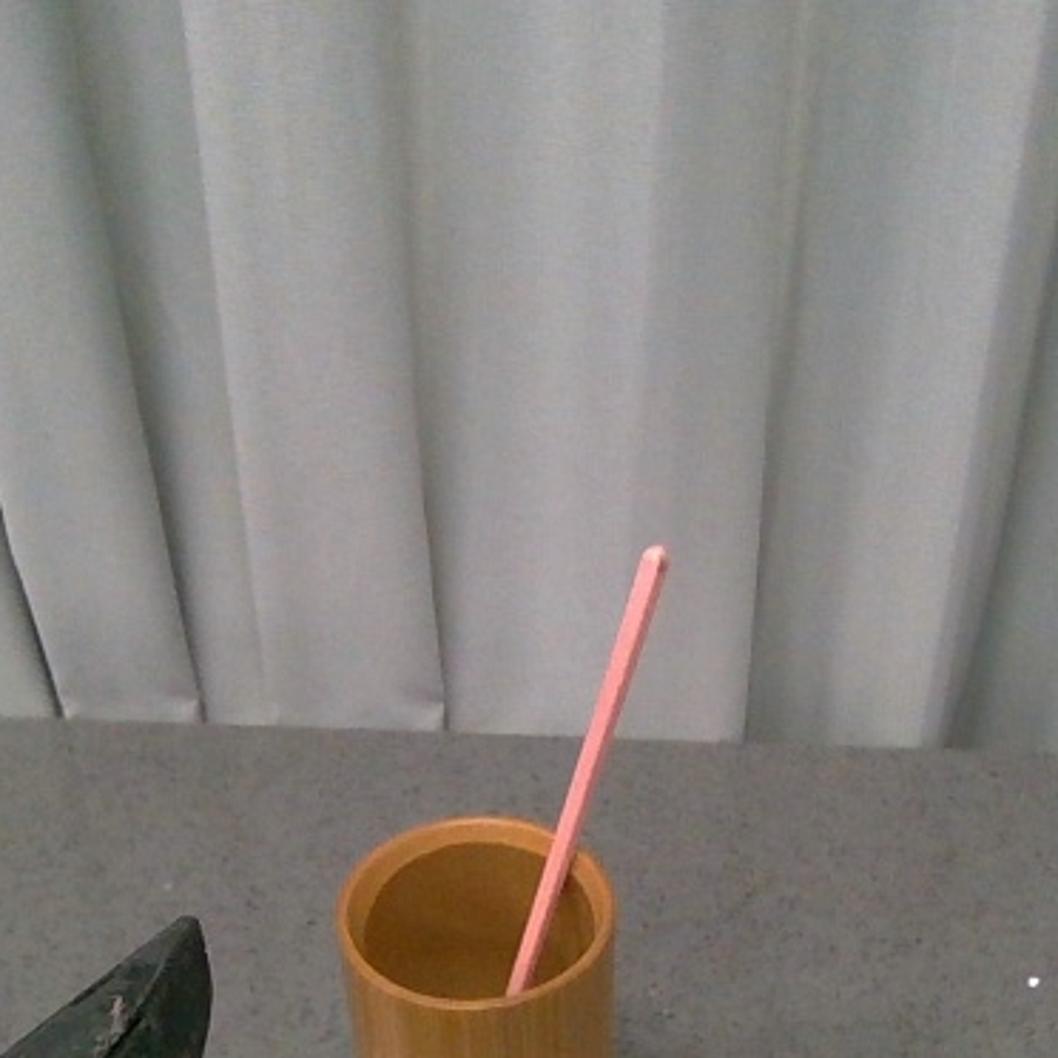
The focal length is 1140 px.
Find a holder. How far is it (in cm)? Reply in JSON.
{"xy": [479, 1053], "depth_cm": 30.7}
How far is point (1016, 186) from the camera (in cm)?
49.4
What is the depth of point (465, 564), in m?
0.614
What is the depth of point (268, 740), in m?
0.634
